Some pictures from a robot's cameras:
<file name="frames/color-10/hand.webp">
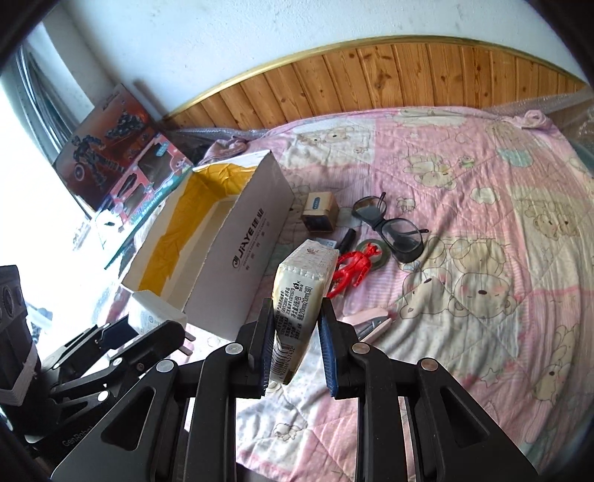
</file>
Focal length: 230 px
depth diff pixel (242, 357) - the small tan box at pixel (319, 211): -277 mm
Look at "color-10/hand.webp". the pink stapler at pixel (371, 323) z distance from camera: 257 mm
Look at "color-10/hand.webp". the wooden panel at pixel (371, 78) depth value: 462 mm
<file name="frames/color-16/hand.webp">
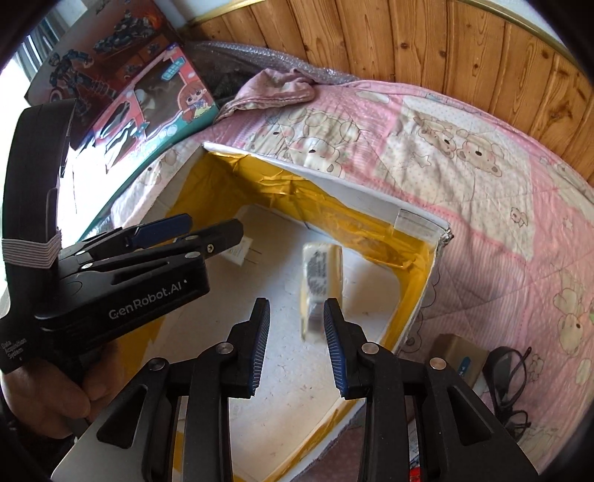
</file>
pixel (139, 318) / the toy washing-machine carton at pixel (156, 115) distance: 468 mm
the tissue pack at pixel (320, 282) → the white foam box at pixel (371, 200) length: 68 mm
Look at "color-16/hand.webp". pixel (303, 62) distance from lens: 358 mm
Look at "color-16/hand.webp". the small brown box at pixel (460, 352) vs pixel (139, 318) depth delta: 64 mm
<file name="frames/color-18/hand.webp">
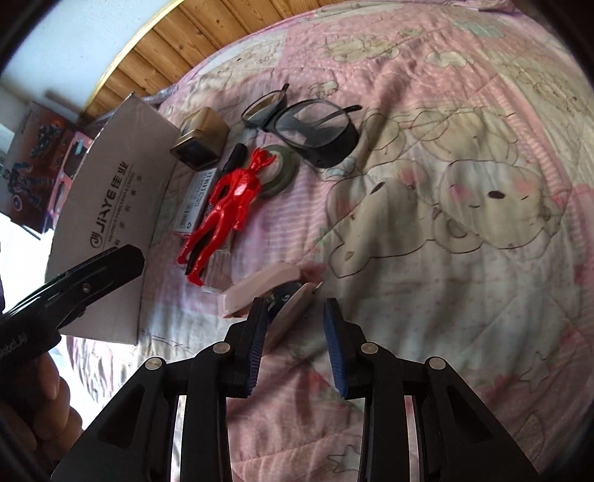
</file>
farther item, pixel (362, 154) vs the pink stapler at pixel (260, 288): pixel (362, 154)
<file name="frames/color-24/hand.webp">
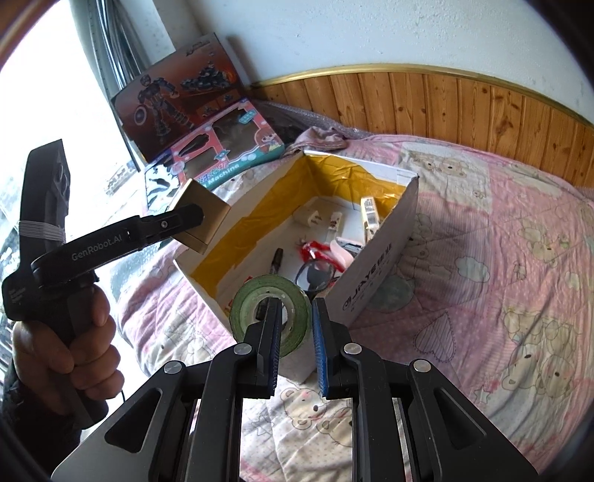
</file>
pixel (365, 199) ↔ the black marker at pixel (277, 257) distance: 182 mm
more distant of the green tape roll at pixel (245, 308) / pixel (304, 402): pixel (304, 402)
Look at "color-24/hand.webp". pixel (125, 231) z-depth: 104 mm
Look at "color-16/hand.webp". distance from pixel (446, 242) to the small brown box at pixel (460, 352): 108 mm
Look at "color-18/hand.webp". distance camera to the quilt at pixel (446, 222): 114 mm
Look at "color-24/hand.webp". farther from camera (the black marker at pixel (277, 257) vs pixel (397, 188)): the black marker at pixel (277, 257)
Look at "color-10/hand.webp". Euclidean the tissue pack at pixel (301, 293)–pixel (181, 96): 893 mm
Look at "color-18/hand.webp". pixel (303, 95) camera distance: 209 mm
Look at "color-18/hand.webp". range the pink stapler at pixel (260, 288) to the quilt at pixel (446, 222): 116 mm
